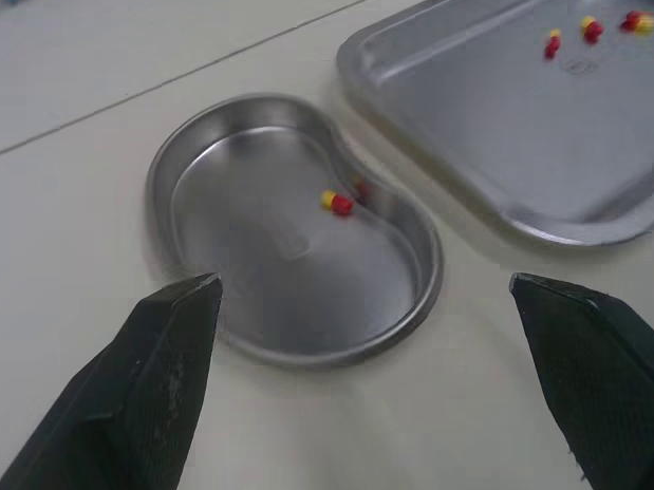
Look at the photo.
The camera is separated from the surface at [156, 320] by 7.1 centimetres.
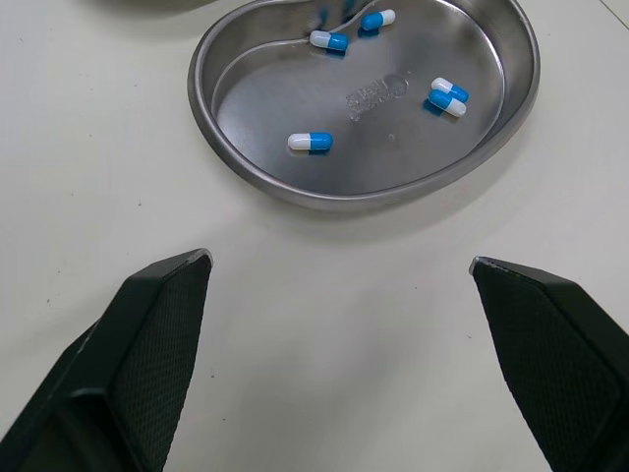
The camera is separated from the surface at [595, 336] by 6.2 centimetres.
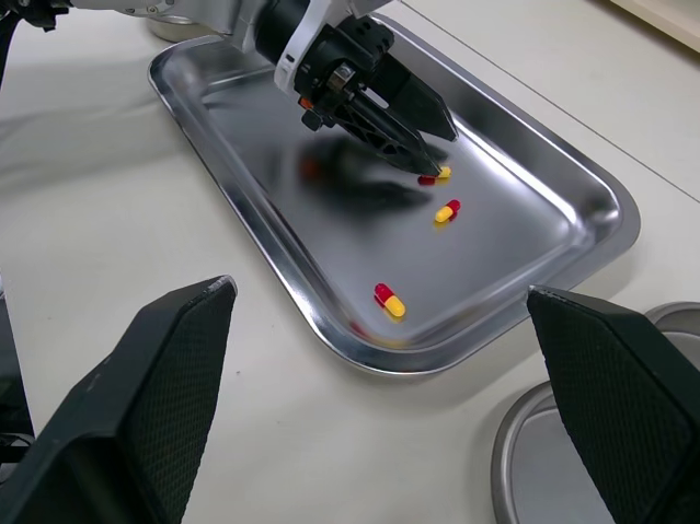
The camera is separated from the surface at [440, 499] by 17.4 centimetres.
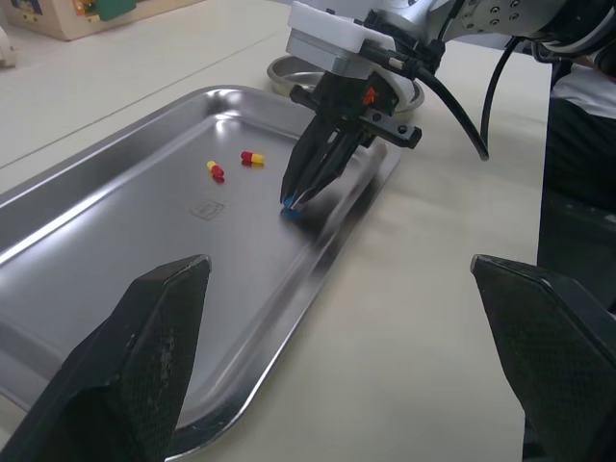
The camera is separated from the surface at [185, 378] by 8.0 centimetres.
